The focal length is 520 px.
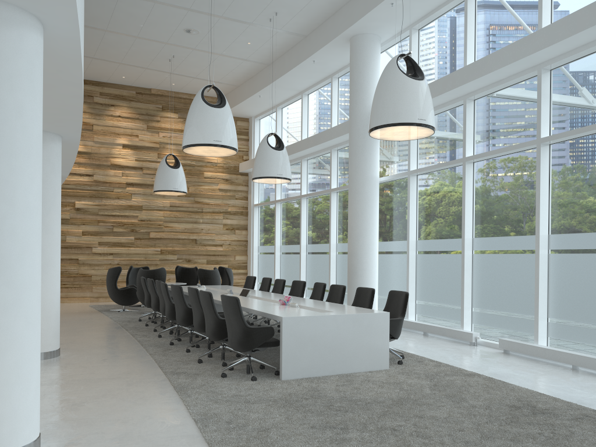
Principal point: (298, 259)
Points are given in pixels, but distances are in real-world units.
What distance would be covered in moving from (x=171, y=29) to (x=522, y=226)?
8973mm

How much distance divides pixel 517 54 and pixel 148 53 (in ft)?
31.5

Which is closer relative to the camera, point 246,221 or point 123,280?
point 123,280

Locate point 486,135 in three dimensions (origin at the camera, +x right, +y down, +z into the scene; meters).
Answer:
(3.19, -2.09, 8.75)

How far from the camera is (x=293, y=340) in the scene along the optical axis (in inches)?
235

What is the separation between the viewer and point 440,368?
664 cm

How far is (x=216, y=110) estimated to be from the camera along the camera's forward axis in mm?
7866

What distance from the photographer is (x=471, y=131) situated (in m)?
9.01

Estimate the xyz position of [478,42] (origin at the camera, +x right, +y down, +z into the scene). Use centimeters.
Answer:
(313, -376, 894)

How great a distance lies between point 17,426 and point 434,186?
830cm

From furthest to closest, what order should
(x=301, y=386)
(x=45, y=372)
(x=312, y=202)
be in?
(x=312, y=202) → (x=45, y=372) → (x=301, y=386)

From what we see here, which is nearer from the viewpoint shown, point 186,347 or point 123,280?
point 186,347

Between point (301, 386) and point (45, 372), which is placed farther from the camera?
point (45, 372)

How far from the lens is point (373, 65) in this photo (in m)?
10.9

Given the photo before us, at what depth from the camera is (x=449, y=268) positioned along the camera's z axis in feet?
31.4

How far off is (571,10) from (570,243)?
3.27 m

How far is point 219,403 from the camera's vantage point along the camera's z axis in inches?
196

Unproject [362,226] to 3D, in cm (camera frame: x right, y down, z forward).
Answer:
(135, -70, 1085)

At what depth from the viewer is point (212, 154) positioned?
8.41 m

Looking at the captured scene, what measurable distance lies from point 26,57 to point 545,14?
7.10 m

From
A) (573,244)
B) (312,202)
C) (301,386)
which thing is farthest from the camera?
(312,202)

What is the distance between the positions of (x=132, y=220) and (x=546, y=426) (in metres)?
14.0

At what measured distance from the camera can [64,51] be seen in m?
4.25
